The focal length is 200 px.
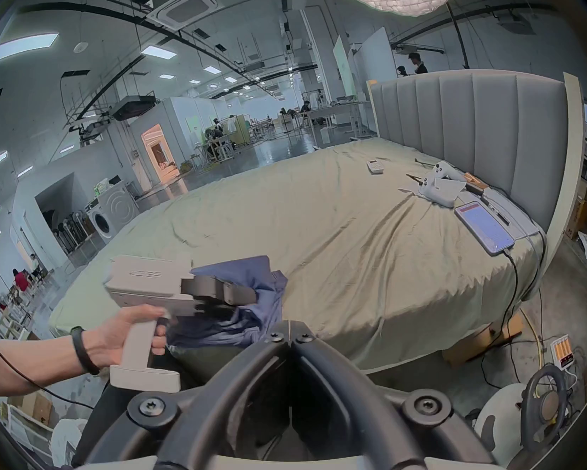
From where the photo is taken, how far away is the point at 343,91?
4791mm

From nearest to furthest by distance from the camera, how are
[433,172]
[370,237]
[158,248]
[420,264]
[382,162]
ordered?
[420,264], [370,237], [433,172], [158,248], [382,162]

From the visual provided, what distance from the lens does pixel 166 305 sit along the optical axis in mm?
231

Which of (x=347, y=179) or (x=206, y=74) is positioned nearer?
(x=347, y=179)

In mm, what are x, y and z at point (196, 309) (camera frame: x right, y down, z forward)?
(-144, 111, 263)

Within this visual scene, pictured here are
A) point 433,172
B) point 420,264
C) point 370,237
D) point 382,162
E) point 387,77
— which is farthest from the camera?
point 387,77

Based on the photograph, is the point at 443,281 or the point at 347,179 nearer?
the point at 443,281

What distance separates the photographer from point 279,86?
608.5cm

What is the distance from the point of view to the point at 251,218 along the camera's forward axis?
0.611 metres

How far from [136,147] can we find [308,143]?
687.0cm

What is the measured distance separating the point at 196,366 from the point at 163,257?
40.0cm

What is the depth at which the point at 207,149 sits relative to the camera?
604.3 centimetres

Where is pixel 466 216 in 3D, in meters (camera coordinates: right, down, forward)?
(0.396, -0.044, 0.346)

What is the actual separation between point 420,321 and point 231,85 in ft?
27.872

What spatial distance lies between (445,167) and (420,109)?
323 mm

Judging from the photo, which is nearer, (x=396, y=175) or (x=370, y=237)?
(x=370, y=237)

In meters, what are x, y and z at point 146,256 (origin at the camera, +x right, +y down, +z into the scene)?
(-0.544, 0.077, 0.613)

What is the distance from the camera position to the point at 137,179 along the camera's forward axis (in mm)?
5979

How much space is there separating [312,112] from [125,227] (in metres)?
2.980

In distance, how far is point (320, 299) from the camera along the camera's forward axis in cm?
30.9

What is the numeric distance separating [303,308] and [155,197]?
6134 mm

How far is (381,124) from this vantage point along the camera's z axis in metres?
1.018

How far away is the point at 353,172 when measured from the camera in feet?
2.343
